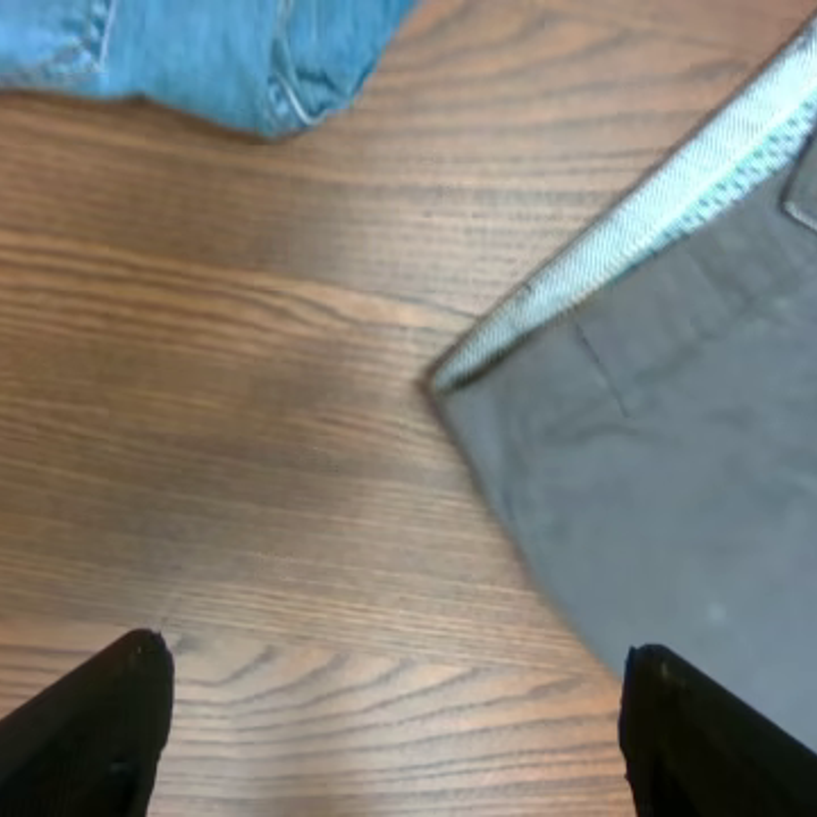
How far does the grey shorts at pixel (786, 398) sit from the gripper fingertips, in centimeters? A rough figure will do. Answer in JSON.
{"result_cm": 30}

